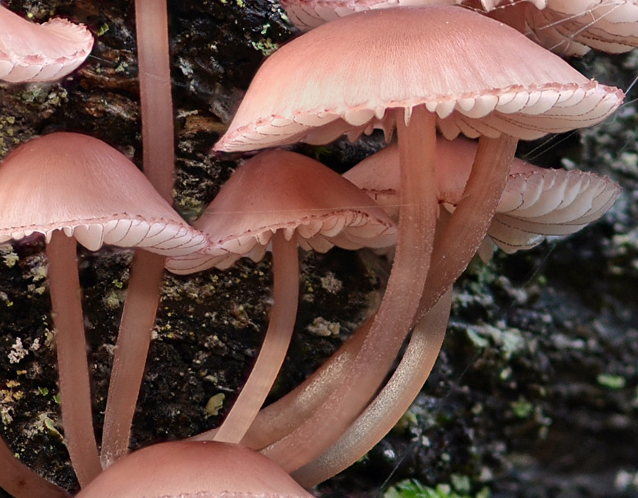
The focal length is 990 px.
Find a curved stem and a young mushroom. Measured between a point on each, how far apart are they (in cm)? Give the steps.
Curved stem: pixel (389, 307), depth ≈ 7.4 cm
Young mushroom: pixel (417, 106), depth ≈ 6.9 cm
Gap across the image ≈ 1.4 cm
Depth gap = 7.4 − 6.9 = 0.5 cm
Total distance = √(gap across the image² + depth gap²) = √(1.4² + 0.5²) = 1.5 cm
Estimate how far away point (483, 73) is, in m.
0.061
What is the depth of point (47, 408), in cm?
9.0
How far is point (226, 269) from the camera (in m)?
0.091
